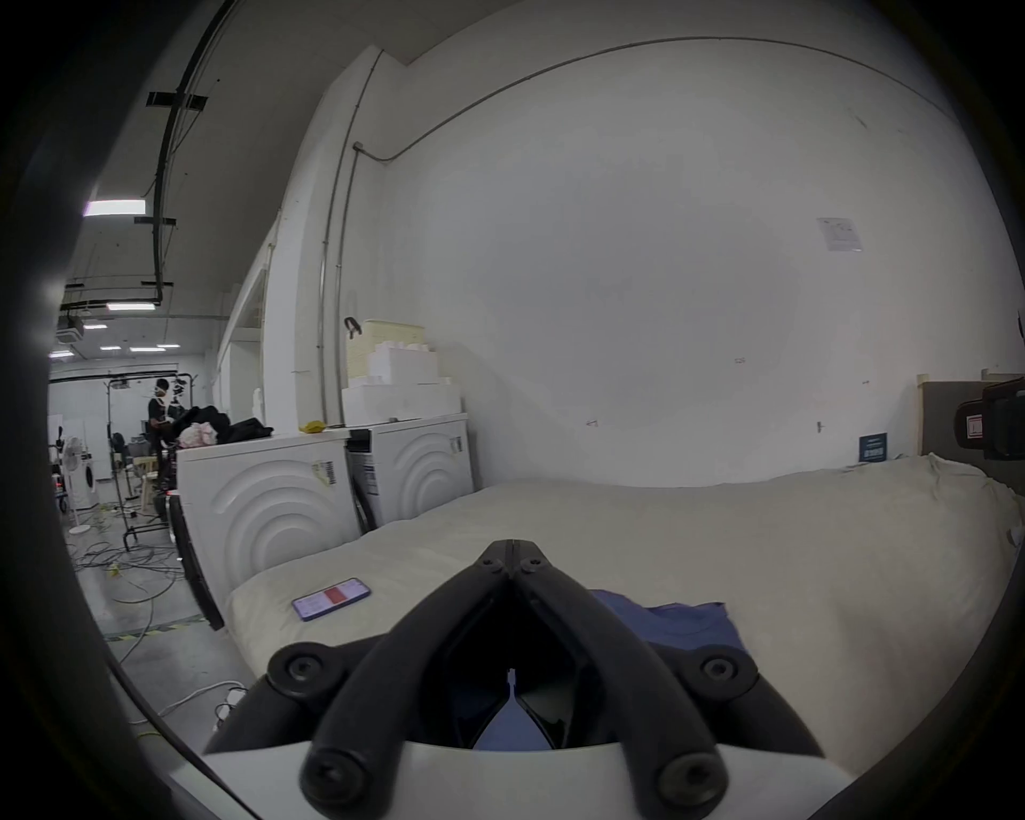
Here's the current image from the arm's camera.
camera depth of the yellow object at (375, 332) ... 131 cm
